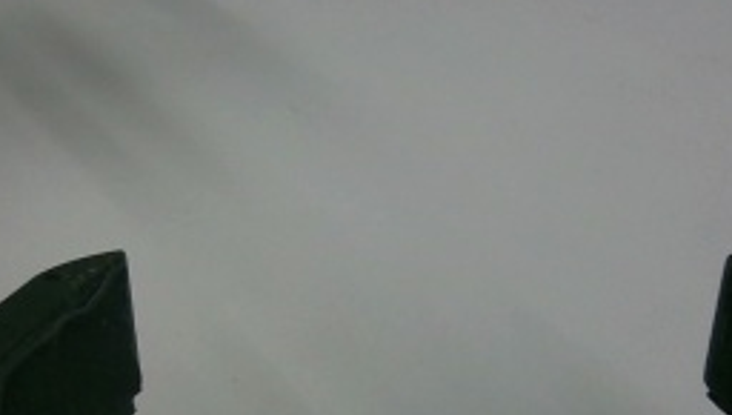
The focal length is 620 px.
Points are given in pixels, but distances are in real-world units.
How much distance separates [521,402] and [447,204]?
7.9 centimetres

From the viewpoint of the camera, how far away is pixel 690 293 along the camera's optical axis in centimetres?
19.6

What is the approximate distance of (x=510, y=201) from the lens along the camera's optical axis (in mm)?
225

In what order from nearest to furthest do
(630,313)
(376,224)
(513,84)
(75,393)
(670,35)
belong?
(75,393) < (630,313) < (376,224) < (513,84) < (670,35)

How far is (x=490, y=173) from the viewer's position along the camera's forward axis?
0.773ft

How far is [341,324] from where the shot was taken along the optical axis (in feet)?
0.617

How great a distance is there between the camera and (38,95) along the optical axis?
0.891 ft

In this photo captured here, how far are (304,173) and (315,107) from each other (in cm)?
4.2

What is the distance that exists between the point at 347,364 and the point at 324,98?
0.131 m

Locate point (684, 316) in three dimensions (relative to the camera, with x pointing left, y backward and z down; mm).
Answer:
(-98, -190, 34)

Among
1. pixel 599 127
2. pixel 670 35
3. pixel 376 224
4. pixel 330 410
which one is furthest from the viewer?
pixel 670 35

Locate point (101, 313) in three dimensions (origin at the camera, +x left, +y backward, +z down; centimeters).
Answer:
(3.2, -7.5, 1.3)

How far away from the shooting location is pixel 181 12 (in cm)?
32.1

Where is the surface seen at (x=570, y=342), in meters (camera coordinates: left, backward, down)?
(-0.061, -0.183, 0.040)

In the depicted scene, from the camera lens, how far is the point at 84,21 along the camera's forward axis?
0.317m

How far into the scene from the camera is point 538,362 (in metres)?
0.179

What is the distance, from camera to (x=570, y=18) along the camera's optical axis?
0.317 metres

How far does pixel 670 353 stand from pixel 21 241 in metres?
0.213

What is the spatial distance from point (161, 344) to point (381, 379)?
0.066 metres

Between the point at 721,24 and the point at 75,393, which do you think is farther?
the point at 721,24

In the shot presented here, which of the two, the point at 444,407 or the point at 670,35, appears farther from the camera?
the point at 670,35

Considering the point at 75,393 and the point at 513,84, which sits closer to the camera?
the point at 75,393

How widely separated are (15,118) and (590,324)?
239mm
